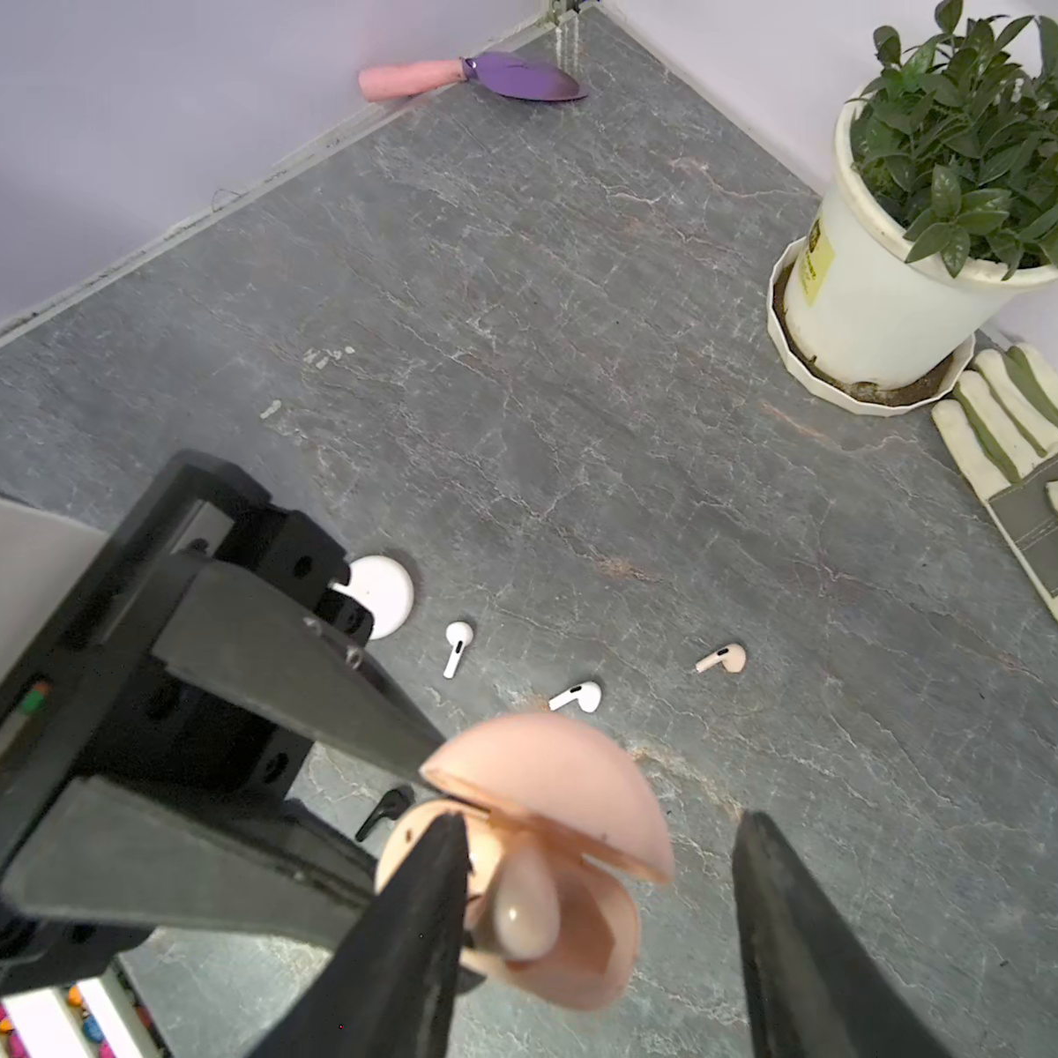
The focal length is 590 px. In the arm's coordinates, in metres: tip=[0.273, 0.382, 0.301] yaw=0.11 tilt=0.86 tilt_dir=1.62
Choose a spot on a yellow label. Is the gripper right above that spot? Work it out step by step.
Yellow label: pixel (816, 262)
Going straight down, the gripper lands at: (592, 845)
Offset right in the image ≈ 0.172 m
Offset up in the image ≈ 0.318 m
Image right, in the arm's axes = (cos(yaw), sin(yaw)) = (cos(0.11), sin(0.11)) = (0.994, 0.110)
Image up, in the arm's axes = (-sin(yaw), cos(yaw)) = (-0.110, 0.994)
Move = offset right * image right + offset up * image up = 0.172 * (0.994, 0.110) + 0.318 * (-0.110, 0.994) = (0.136, 0.335) m
Target = tip + move = (0.273, 0.382) + (0.136, 0.335) = (0.409, 0.717) m
Distance to move = sqrt(0.136^2 + 0.335^2) = 0.362 m
Lined up (within 0.02 m)? 0.362 >= 0.02, so no
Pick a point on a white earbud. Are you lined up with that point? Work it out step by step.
White earbud: pixel (458, 633)
Going straight down, the gripper lands at: (592, 845)
Offset right in the image ≈ -0.069 m
Offset up in the image ≈ 0.086 m
Image right, in the arm's axes = (cos(yaw), sin(yaw)) = (cos(0.11), sin(0.11)) = (0.994, 0.110)
Image up, in the arm's axes = (-sin(yaw), cos(yaw)) = (-0.110, 0.994)
Move = offset right * image right + offset up * image up = -0.069 * (0.994, 0.110) + 0.086 * (-0.110, 0.994) = (-0.078, 0.078) m
Target = tip + move = (0.273, 0.382) + (-0.078, 0.078) = (0.195, 0.460) m
Distance to move = sqrt((-0.078)^2 + 0.078^2) = 0.110 m
Lined up (within 0.02 m)? 0.110 >= 0.02, so no
